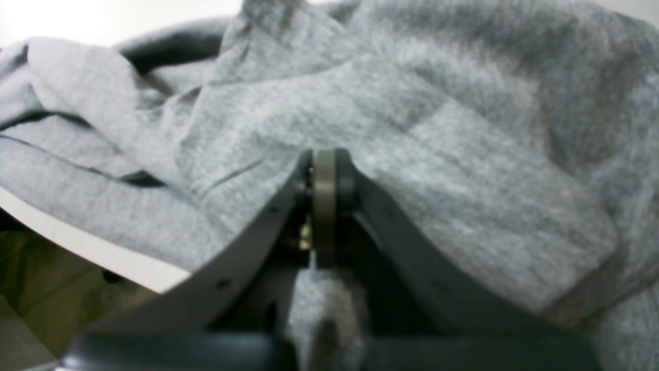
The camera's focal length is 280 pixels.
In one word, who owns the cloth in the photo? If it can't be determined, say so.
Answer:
Unknown
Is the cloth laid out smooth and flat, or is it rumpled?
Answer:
Rumpled, with loose folds
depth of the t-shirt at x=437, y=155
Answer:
13.4 centimetres
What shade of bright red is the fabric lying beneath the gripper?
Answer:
The fabric isn't red; it is grey.
